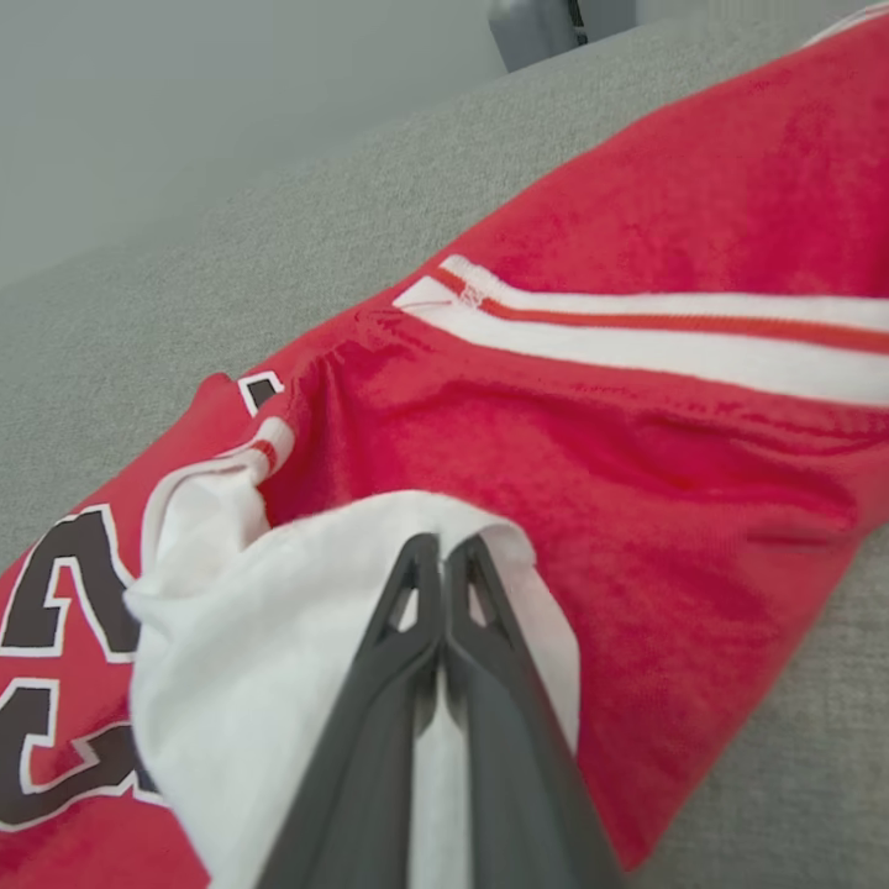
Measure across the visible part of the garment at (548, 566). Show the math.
Real size ≈ 12.5 cm
Endpoints: (382, 292), (686, 795)
Size in pixels = √((686 − 382)² + (795 − 292)²) = 588 px
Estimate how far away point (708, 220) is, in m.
0.125
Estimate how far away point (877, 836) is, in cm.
9.6
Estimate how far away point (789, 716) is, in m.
0.108
